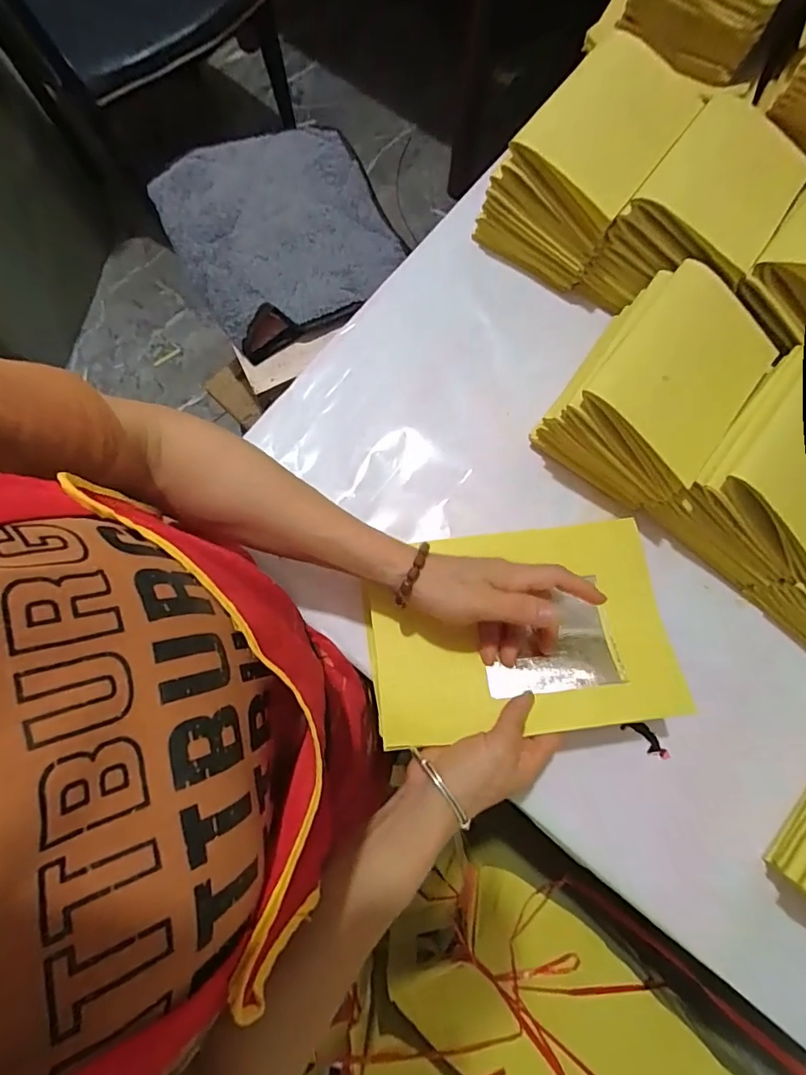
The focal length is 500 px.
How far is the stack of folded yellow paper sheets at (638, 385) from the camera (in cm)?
43.2
